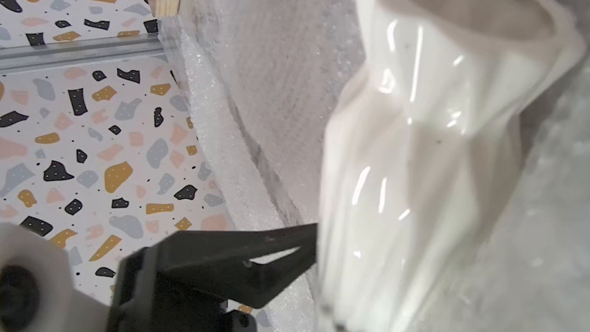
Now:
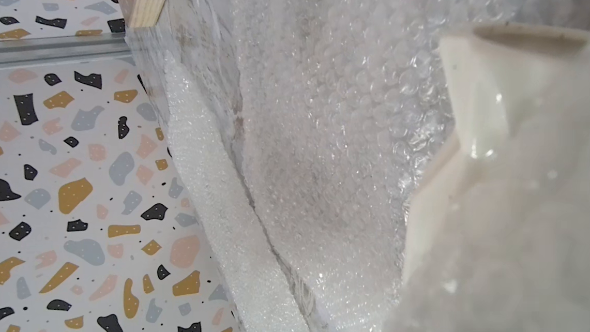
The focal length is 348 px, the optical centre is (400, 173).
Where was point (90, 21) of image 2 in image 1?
[129, 23]
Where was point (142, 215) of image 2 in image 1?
[175, 195]
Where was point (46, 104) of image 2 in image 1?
[94, 97]
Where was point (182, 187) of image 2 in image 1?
[210, 171]
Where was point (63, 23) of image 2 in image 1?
[106, 25]
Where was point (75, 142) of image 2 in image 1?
[118, 130]
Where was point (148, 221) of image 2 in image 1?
[180, 200]
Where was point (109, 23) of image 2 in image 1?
[145, 24]
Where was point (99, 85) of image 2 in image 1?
[137, 80]
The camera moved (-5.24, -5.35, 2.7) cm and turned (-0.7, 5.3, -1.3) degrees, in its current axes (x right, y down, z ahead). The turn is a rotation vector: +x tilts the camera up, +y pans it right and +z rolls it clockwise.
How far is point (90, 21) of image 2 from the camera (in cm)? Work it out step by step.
Match in image 1: (129, 23)
Lens distortion: small, but non-square pixels can throw off triangulation
Depth by eye ≈ 63.8 cm
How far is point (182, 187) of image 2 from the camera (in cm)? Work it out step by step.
Match in image 1: (210, 171)
Lens distortion: small
With the camera's turn undone = (210, 171) rotated by (0.7, -5.3, 1.3) degrees = (166, 162)
Shift in y = 162 − 187 = -25 px
Pixels from centre = 162 − 173 = -11 px
Depth = (focal length × move down − pixels from centre × move ahead) ÷ shift = (348 × (-5.35) − (-11) × 2.7) ÷ (-25) = (-1861.8 − (-29.7)) ÷ (-25) = -1832.1 ÷ (-25) = 73.3 cm
